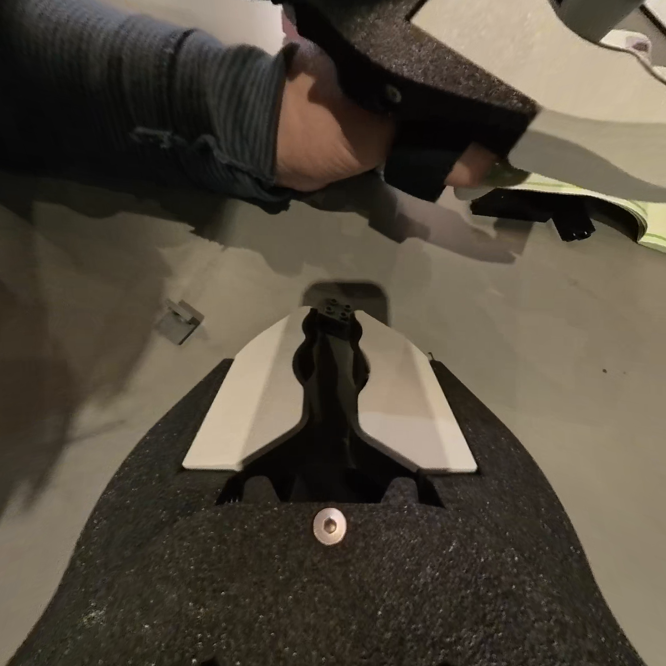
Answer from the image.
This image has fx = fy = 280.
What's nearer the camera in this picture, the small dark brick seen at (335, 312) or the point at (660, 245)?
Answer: small dark brick seen at (335, 312)
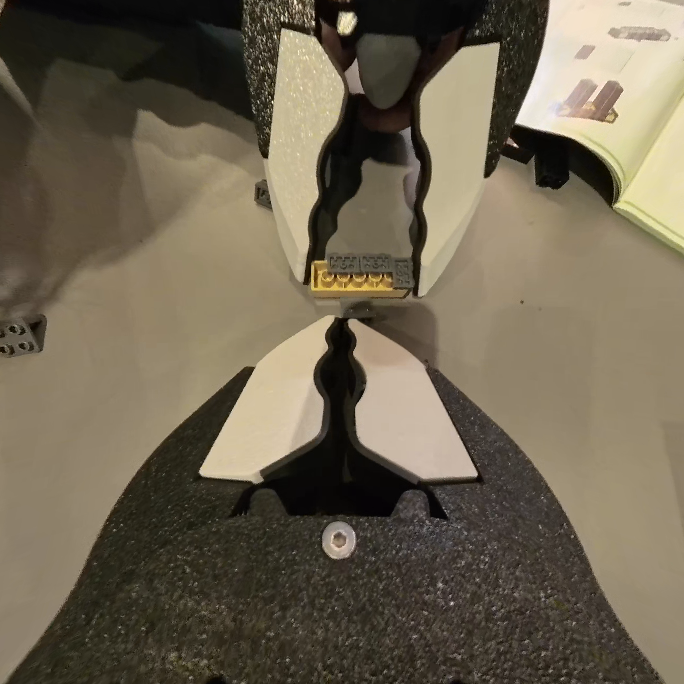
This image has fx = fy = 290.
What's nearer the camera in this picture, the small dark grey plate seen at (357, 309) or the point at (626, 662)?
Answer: point at (626, 662)
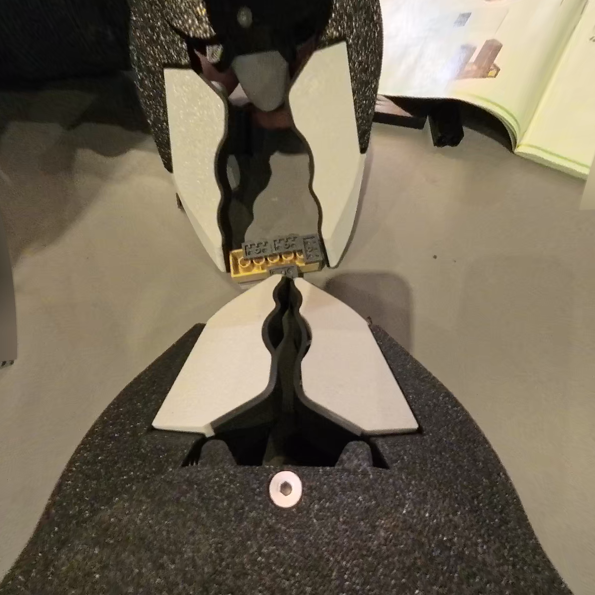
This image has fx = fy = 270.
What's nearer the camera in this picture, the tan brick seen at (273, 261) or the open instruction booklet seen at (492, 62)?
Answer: tan brick
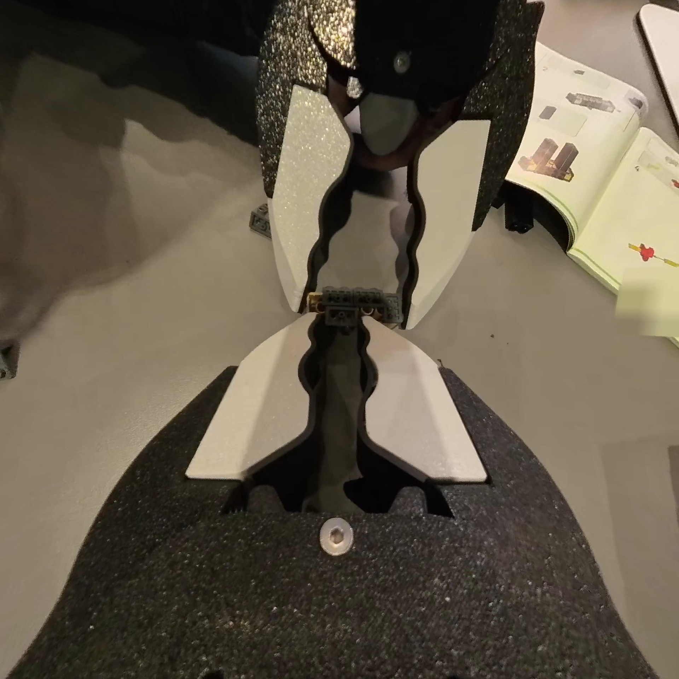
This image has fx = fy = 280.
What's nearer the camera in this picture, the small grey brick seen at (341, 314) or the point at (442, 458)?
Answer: point at (442, 458)
